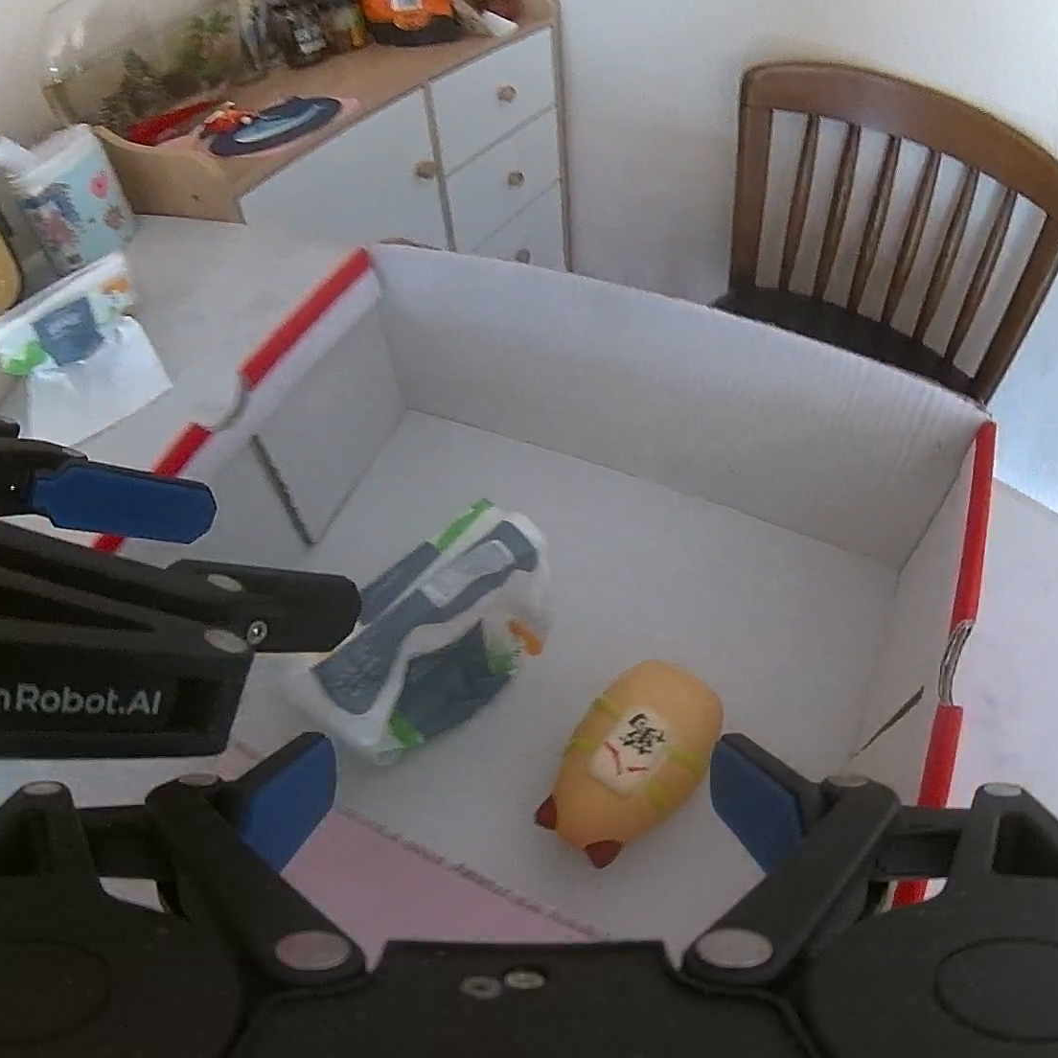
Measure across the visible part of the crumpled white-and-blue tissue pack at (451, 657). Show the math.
Actual size ≈ 7.0 cm
Edge pixels: (379, 575), (491, 703)
Apparent size = √((491 - 379)² + (703 - 575)²) = 170 px
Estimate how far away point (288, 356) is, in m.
0.274
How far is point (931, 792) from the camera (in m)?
0.161
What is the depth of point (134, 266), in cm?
52.1
